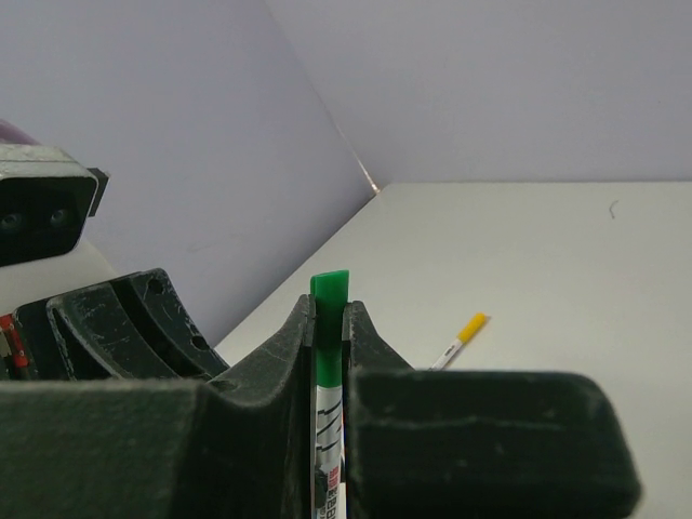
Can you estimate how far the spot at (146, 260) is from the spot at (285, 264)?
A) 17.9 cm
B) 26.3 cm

B)

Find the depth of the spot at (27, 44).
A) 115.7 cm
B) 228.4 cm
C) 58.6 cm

C)

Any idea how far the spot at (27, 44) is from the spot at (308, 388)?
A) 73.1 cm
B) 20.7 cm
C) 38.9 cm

A)

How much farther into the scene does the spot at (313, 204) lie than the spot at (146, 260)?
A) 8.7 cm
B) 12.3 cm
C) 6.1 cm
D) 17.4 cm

D)

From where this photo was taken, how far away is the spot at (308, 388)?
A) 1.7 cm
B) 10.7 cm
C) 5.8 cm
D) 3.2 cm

B)

